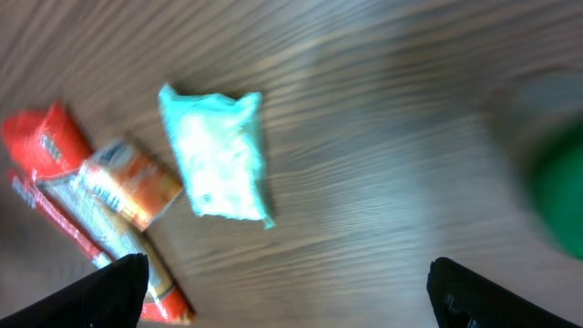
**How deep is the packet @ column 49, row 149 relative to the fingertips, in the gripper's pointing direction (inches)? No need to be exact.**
approx. 7 inches

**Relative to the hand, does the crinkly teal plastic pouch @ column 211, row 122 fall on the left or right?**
left

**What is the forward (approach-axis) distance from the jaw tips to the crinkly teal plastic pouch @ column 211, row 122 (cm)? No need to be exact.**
approx. 13 centimeters

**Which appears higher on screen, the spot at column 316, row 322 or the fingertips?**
the fingertips

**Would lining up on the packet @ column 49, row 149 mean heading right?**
no

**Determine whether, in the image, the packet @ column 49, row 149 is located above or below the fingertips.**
above

